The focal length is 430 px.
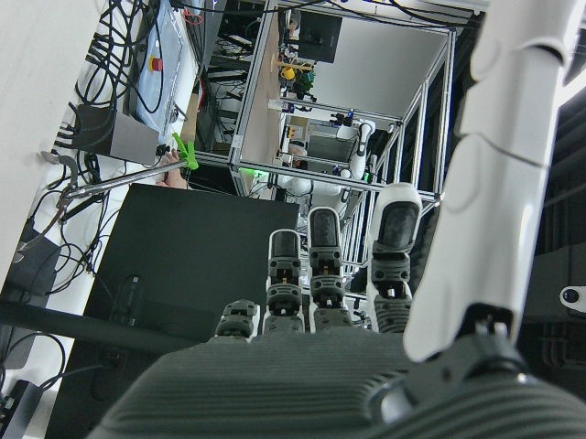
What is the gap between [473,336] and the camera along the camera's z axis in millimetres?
90

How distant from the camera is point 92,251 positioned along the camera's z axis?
2.882 feet

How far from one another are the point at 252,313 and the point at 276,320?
0.021 m

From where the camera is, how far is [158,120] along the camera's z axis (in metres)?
1.036

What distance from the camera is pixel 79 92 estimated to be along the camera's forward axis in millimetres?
729

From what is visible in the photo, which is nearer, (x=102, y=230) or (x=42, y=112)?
(x=42, y=112)

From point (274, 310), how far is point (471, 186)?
13.5cm

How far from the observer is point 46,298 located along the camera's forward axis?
2.380ft

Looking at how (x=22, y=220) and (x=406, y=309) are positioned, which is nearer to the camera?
(x=406, y=309)

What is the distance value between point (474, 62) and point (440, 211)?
0.039m

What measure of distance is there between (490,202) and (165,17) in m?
1.031

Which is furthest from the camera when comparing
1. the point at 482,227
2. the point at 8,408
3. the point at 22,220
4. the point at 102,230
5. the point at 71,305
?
the point at 102,230

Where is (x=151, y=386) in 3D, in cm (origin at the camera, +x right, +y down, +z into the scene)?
(-3.3, 3.8, 9.7)

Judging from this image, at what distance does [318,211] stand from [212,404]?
0.167 meters

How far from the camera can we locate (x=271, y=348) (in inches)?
4.49

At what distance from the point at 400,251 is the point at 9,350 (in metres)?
0.690

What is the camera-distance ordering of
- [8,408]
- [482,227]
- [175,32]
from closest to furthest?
[482,227], [8,408], [175,32]

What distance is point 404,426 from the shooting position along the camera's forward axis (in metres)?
0.087

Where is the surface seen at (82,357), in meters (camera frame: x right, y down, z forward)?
(-0.332, 0.212, 0.666)

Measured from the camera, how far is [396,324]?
0.637ft

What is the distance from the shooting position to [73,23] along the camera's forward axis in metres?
0.562

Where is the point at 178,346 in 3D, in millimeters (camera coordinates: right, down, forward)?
(-159, 170, 583)

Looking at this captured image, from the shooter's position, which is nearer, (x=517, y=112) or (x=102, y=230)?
(x=517, y=112)
